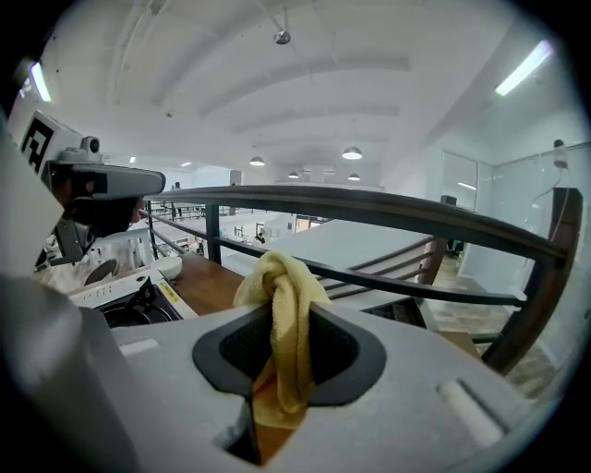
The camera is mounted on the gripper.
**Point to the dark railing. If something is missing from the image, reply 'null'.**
(x=369, y=209)

